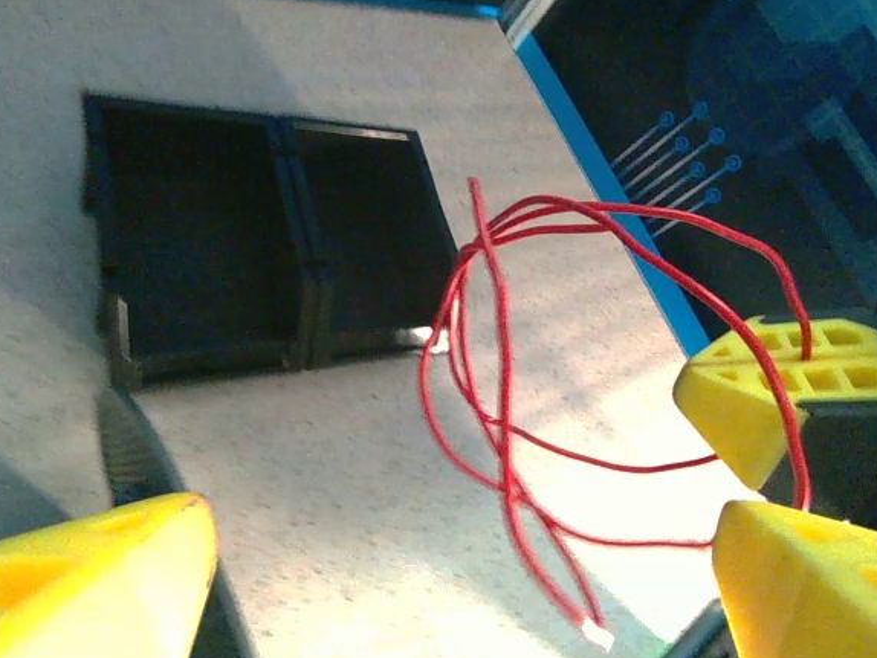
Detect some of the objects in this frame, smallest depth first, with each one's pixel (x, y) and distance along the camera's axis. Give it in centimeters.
black plastic tray: [202, 241], 43.7 cm
black plastic tray: [384, 251], 51.8 cm

